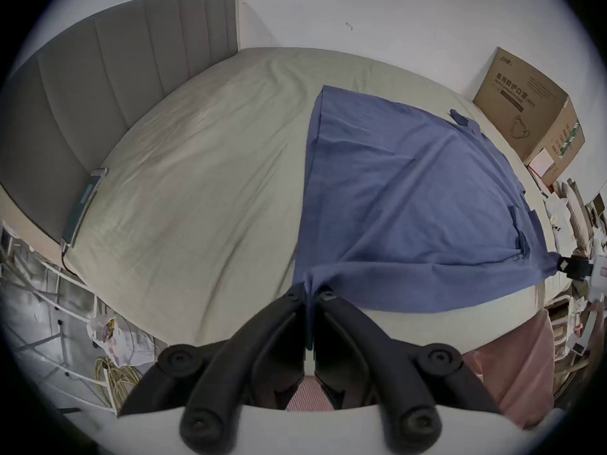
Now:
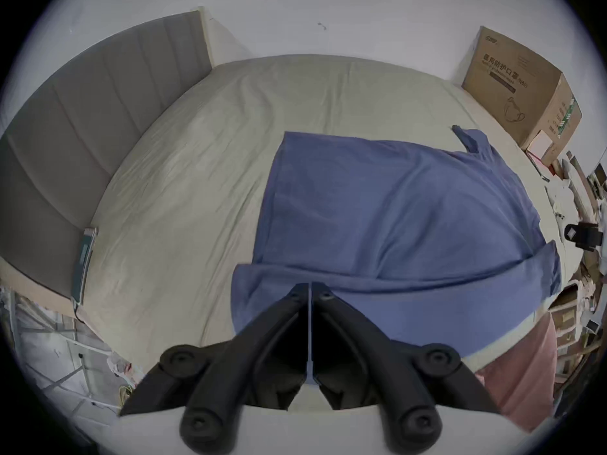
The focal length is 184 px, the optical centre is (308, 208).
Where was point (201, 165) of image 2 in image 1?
[234, 119]
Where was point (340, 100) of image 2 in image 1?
[365, 89]
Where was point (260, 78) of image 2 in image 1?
[289, 62]
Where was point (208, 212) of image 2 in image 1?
[242, 155]
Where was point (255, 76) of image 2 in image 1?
[283, 60]
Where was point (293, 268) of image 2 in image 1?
[331, 207]
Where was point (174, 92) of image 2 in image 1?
[201, 64]
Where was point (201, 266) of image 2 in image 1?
[230, 200]
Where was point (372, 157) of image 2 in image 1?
[396, 135]
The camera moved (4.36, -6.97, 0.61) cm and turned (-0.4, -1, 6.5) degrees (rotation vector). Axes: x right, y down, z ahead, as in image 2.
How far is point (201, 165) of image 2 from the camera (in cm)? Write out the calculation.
In image 1: (234, 119)
Lens distortion: too large to triangulate
Estimated depth ≈ 28.0 cm
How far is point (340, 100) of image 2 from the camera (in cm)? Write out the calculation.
In image 1: (365, 89)
Lens distortion: too large to triangulate
Estimated depth ≈ 40.1 cm
